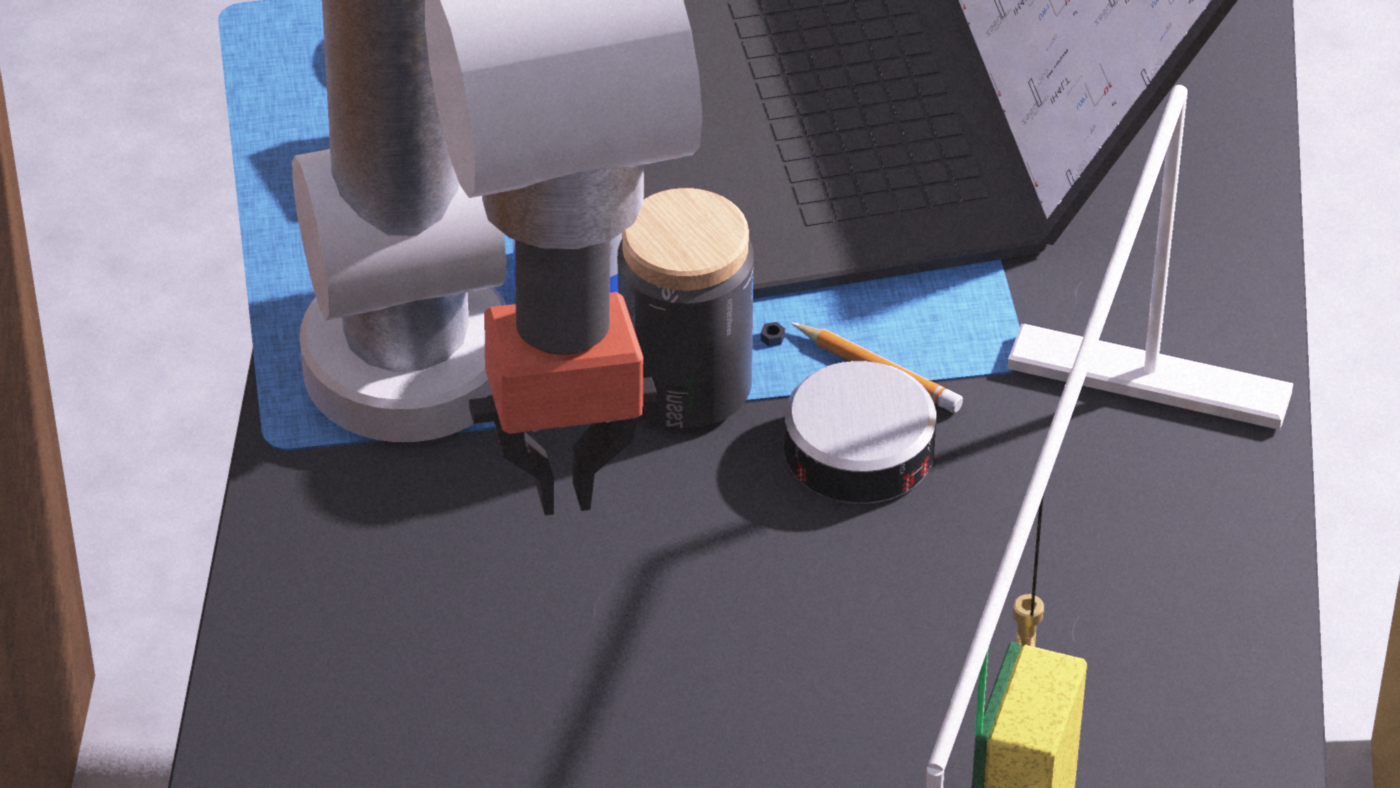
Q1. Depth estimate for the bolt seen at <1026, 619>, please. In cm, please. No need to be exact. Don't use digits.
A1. two hundred twenty-three centimetres

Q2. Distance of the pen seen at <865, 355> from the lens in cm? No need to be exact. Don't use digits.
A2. two hundred fifty centimetres

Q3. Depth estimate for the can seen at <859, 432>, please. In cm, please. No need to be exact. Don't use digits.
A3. two hundred forty-three centimetres

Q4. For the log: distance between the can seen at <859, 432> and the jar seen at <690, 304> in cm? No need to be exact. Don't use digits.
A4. twelve centimetres

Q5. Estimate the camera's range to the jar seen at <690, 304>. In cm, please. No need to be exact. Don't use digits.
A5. two hundred forty centimetres

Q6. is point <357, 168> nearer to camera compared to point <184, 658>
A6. yes

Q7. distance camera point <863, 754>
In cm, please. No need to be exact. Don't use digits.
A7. two hundred thirty-one centimetres

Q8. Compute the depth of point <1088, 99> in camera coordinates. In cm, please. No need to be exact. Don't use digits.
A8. two hundred fifty-five centimetres

